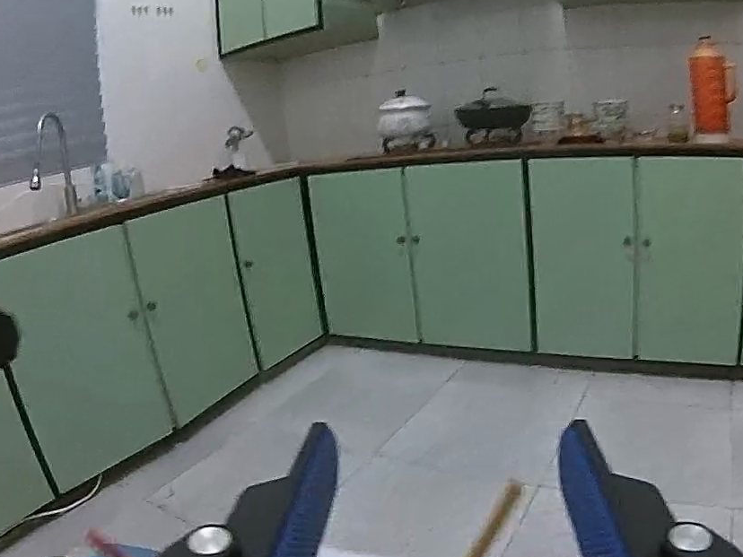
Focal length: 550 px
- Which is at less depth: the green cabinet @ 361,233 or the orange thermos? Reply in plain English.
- The orange thermos, it seems.
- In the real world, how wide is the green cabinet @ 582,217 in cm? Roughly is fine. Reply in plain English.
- 34cm wide.
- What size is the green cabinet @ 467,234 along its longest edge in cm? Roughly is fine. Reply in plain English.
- 69cm or so.
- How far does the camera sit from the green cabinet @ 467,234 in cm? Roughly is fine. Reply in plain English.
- That's 197cm.
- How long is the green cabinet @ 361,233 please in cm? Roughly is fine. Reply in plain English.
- close to 69cm
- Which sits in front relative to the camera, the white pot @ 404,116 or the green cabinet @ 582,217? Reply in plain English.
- Pretty sure it's the green cabinet.
